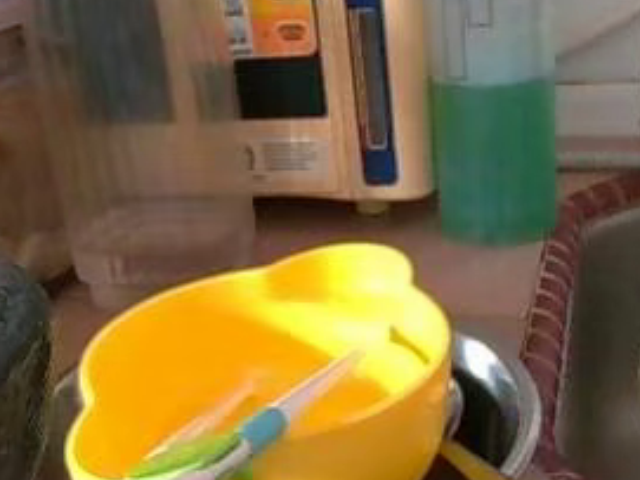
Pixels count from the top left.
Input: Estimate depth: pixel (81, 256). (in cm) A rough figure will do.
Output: Depth: 44 centimetres.
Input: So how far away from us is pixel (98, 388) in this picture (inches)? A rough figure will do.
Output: Approximately 10 inches.
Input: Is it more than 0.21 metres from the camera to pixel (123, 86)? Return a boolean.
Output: true
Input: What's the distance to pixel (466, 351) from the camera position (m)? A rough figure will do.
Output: Looks like 0.32 metres.
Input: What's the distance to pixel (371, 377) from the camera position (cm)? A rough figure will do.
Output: Roughly 29 centimetres from the viewpoint.
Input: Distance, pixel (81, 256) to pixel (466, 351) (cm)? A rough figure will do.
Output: Just about 21 centimetres.
